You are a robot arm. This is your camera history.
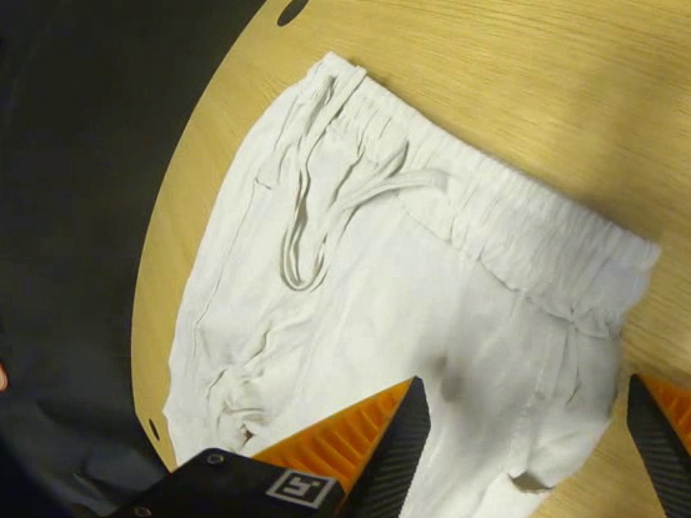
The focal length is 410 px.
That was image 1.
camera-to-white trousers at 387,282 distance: 193 mm
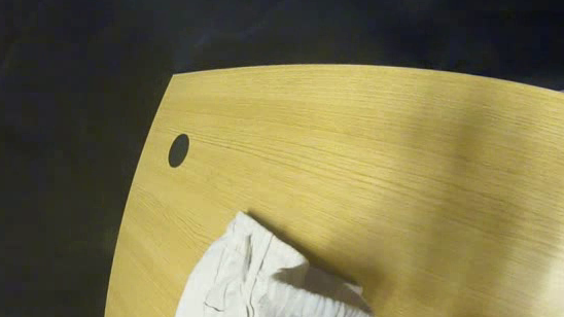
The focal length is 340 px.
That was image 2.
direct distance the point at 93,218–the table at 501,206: 603 mm
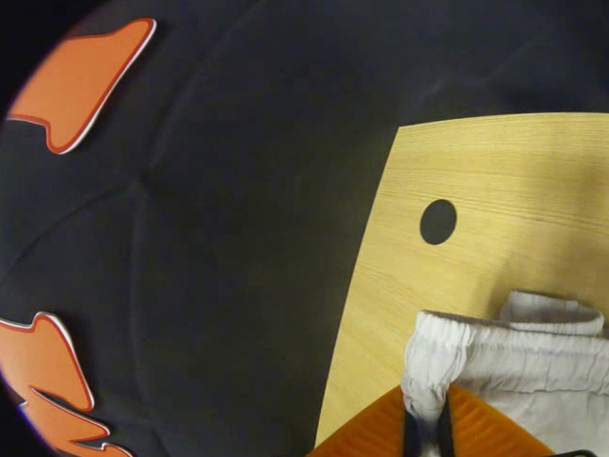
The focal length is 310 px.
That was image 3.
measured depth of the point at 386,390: 322 mm
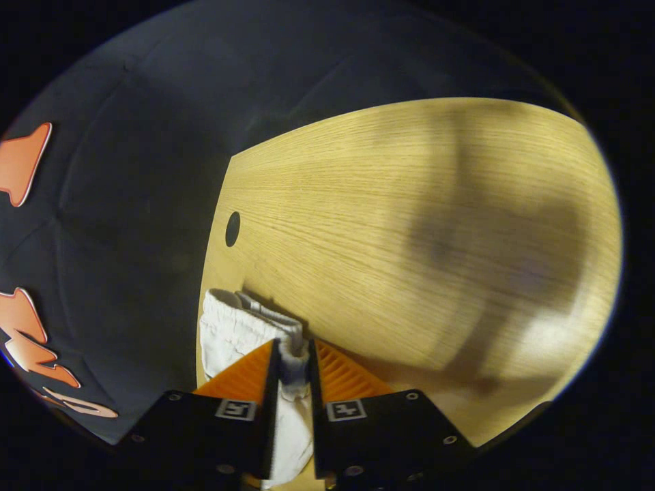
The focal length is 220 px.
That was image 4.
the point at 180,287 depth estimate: 381 mm
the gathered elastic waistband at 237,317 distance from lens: 151 mm
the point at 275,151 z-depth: 242 mm
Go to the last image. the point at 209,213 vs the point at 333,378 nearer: The point at 333,378
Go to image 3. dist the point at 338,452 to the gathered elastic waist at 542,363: 131 mm
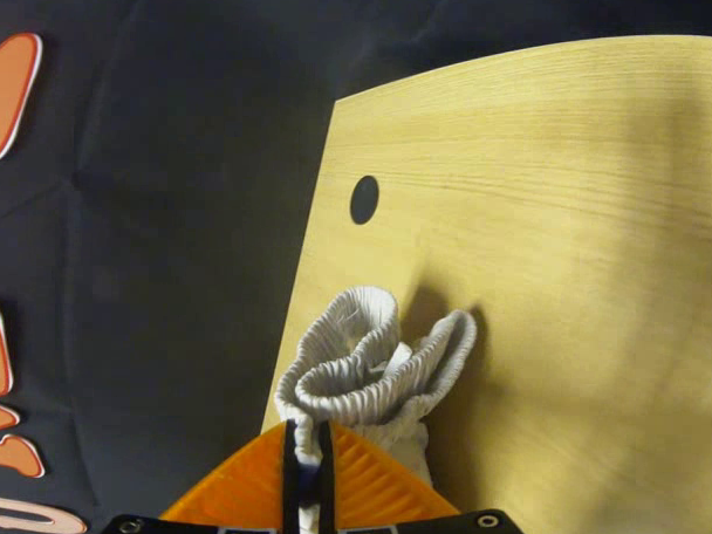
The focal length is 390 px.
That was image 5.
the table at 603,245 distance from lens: 158 mm
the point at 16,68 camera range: 214 mm
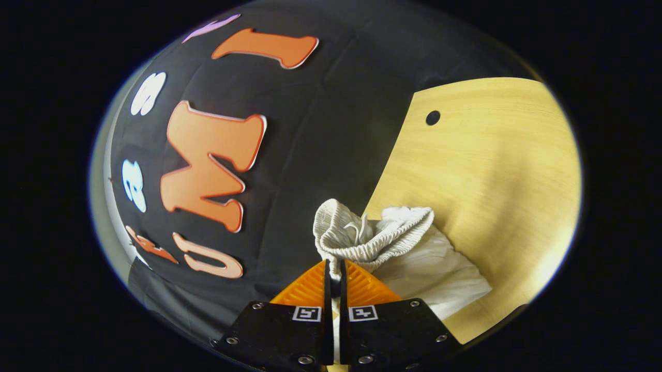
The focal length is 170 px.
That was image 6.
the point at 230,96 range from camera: 302 mm
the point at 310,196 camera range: 499 mm
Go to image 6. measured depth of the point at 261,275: 589 mm
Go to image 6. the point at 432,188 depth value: 310 mm
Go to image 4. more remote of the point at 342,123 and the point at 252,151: The point at 252,151
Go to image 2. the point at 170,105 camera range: 549 mm
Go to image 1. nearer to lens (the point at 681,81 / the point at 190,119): The point at 681,81
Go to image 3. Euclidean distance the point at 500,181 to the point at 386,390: 314 mm
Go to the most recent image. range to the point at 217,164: 365 mm
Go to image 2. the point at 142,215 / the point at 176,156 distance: 132 mm
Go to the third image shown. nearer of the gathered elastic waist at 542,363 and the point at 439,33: The gathered elastic waist at 542,363
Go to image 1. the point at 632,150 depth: 125 mm
